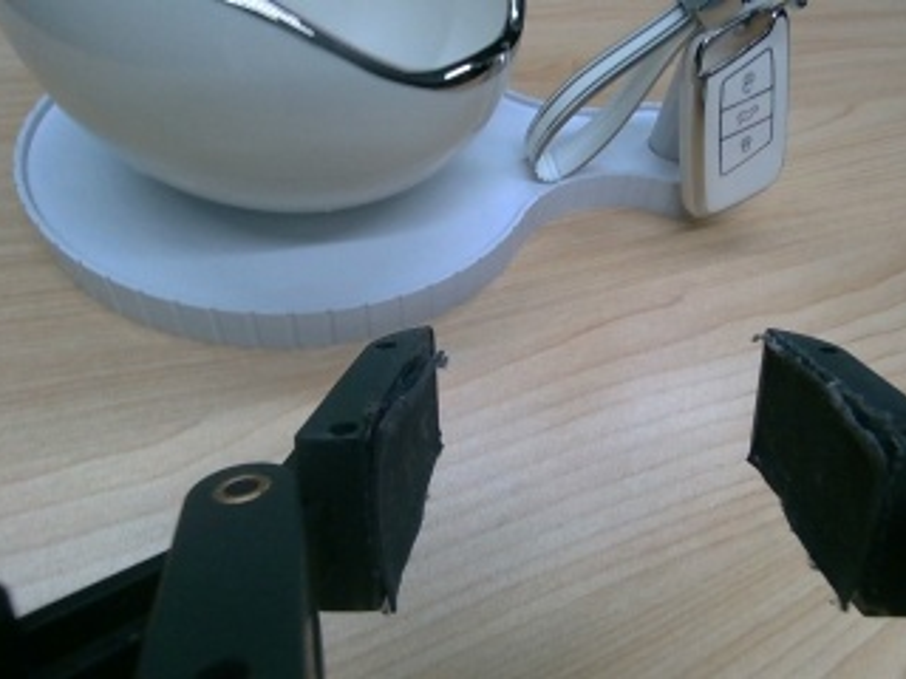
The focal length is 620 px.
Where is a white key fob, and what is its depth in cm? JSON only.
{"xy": [734, 57], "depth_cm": 19.7}
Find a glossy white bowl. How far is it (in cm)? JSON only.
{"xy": [290, 106], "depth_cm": 13.7}
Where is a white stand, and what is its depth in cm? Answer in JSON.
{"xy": [222, 275], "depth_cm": 17.4}
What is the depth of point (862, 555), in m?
0.071
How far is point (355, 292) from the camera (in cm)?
17.8
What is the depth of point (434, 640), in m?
0.137
